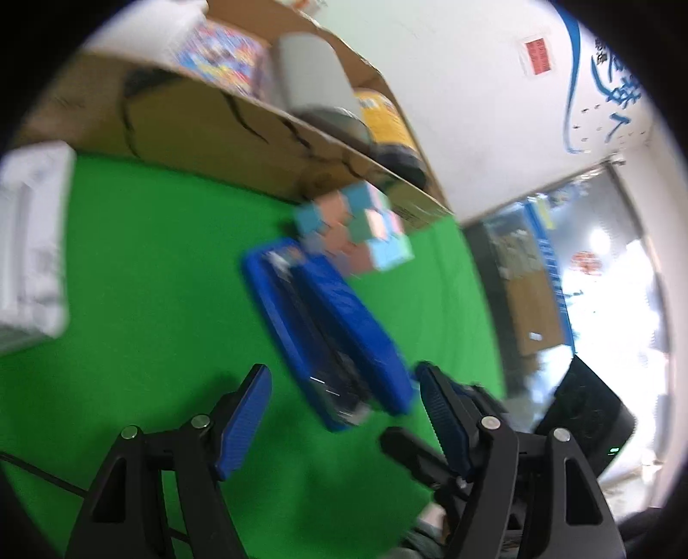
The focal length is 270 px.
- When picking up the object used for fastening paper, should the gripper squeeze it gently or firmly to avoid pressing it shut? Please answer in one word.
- Gently
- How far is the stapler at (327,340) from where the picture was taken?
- It's about 17.6 cm away.
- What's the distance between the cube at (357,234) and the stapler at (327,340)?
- Estimated: 7.3 cm.
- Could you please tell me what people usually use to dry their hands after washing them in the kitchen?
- A kitchen towel
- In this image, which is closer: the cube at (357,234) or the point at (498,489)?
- The point at (498,489), by the look of it.
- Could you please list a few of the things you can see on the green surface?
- Blue stapler, puzzle cube, cardboard box
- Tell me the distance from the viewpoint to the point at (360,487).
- Roughly 18.1 cm from the viewpoint.
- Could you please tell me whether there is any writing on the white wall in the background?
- Yes, there is blue writing on the white wall.
